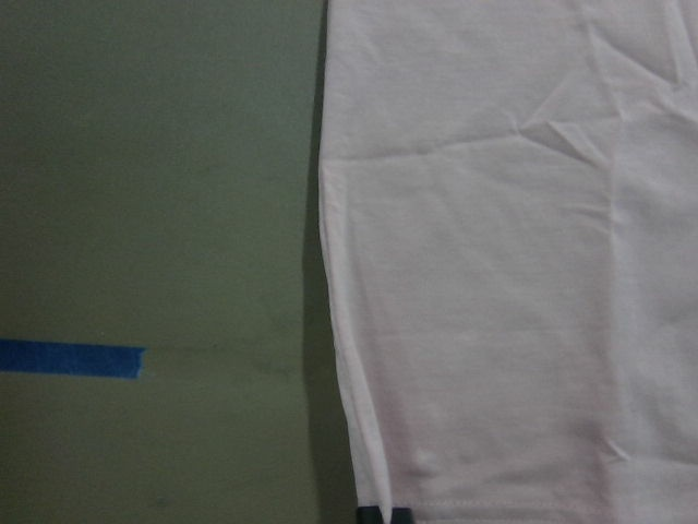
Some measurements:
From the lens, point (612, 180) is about 193 millimetres away.
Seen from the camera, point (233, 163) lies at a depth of 179 millimetres.
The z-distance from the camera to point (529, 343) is 187 millimetres.
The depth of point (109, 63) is 177 millimetres.
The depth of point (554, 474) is 186 millimetres.
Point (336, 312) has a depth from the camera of 179 millimetres.
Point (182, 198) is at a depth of 177 millimetres.
